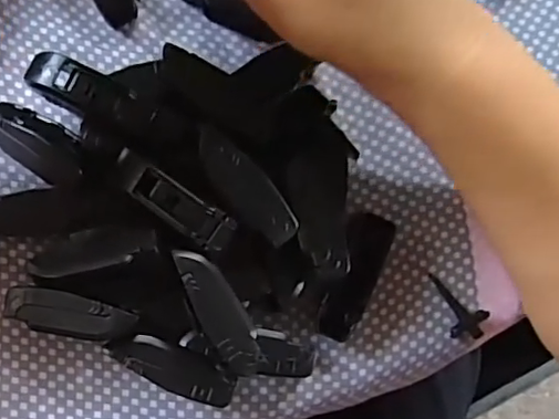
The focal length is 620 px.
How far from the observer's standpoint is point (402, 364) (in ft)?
0.93

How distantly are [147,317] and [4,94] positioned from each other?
0.386 feet

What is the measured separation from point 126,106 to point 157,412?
0.415ft

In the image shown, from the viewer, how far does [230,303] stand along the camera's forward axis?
0.23 metres

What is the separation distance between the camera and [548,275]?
271 millimetres

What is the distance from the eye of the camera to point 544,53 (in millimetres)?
329

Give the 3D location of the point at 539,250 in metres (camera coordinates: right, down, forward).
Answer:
(0.098, 0.017, 0.267)

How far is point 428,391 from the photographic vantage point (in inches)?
18.04

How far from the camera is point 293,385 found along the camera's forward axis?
267 mm

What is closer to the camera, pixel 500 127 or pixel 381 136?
pixel 500 127

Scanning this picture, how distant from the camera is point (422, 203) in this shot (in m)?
0.30

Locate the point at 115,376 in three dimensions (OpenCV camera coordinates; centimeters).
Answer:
(-6.9, 7.1, 24.9)

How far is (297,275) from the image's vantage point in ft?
0.87

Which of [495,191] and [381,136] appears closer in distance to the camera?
[495,191]

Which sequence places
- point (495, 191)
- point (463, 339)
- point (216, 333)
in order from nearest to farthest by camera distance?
1. point (216, 333)
2. point (495, 191)
3. point (463, 339)

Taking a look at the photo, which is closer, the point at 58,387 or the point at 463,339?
the point at 58,387

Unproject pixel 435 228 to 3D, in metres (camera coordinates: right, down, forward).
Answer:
(0.066, 0.010, 0.297)

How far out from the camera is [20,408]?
0.24 metres

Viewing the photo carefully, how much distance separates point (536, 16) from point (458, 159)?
12.2 cm

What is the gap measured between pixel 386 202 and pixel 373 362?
71mm

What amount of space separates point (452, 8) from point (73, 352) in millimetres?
187

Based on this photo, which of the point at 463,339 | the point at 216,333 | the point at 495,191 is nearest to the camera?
the point at 216,333

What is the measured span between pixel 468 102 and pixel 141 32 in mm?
140
